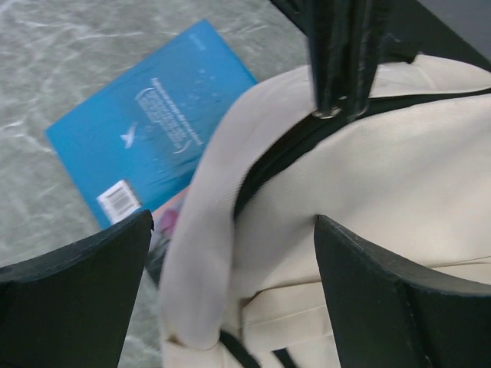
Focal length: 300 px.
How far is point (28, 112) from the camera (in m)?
0.36
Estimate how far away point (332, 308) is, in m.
0.12
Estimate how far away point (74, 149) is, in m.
0.32
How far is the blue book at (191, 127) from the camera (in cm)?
30.7
